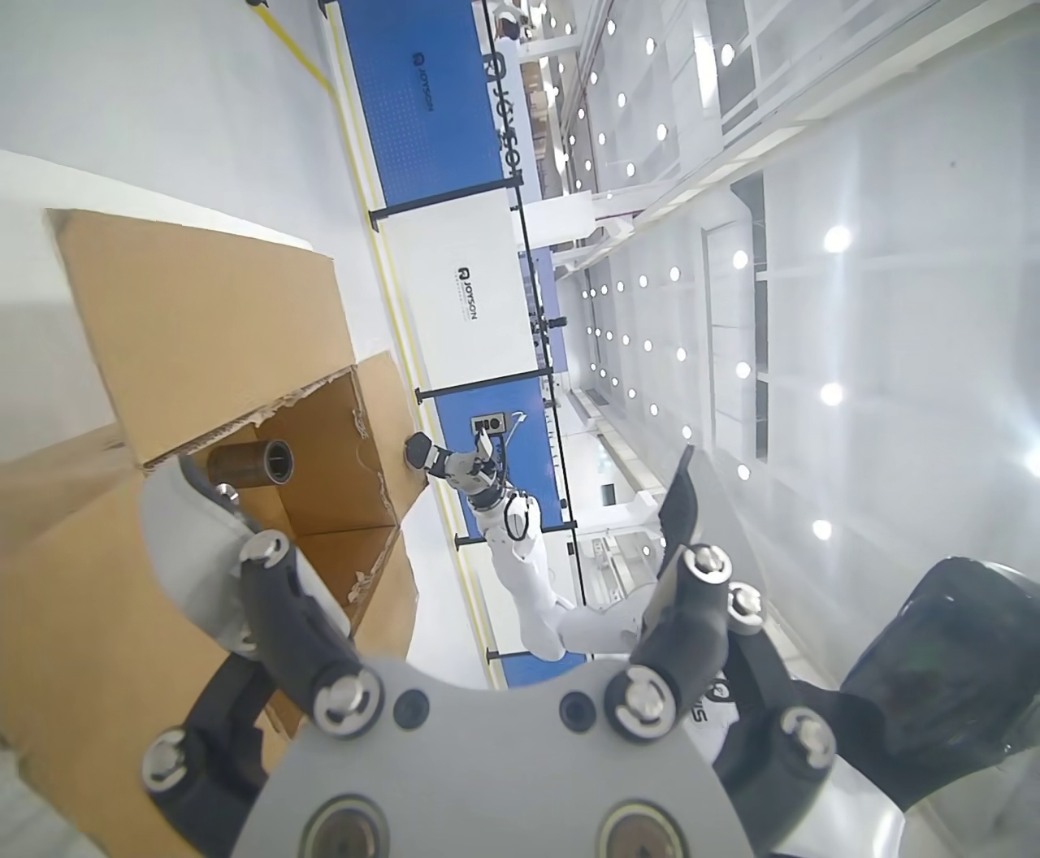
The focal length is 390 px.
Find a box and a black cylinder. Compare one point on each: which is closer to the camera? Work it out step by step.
Box: pixel (218, 338), depth ~ 22.9 cm
Black cylinder: pixel (257, 463), depth ~ 40.4 cm
Depths: 22.9 < 40.4
Answer: box
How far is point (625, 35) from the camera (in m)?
5.139
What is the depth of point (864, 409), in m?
3.598
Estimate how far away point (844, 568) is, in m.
4.047
